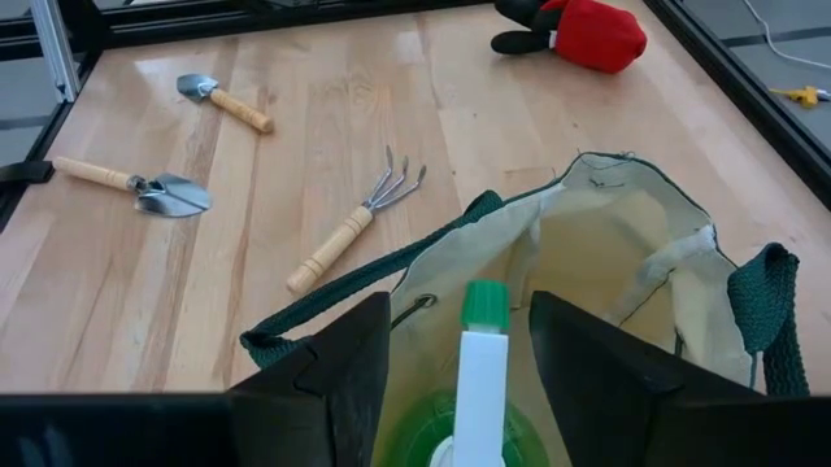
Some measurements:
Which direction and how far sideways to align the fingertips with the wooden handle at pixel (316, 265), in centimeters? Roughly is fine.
left 9
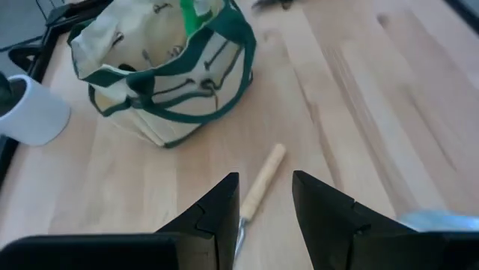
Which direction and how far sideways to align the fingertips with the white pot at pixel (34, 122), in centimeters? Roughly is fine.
left 33
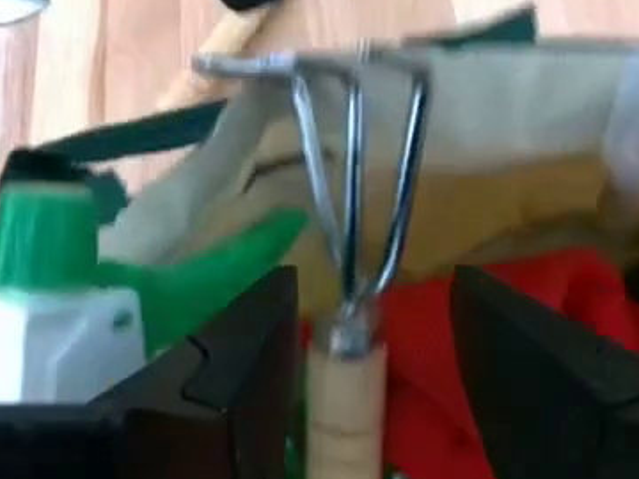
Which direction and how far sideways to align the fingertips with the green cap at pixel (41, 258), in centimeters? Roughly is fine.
left 5
